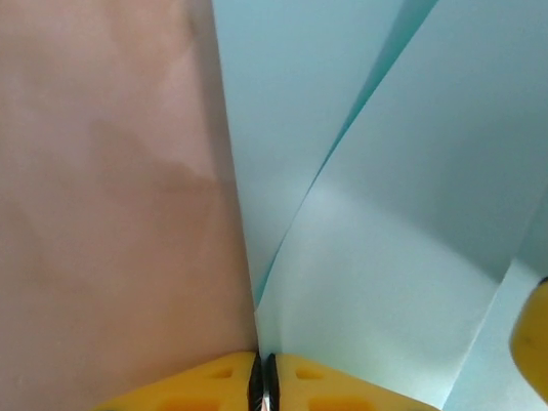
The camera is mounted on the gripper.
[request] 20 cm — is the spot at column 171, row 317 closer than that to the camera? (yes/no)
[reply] yes
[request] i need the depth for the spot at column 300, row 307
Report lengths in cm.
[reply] 8.7 cm
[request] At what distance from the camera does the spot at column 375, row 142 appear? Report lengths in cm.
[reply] 8.0 cm
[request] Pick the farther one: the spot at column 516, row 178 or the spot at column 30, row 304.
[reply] the spot at column 516, row 178
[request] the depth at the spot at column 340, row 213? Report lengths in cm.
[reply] 8.2 cm
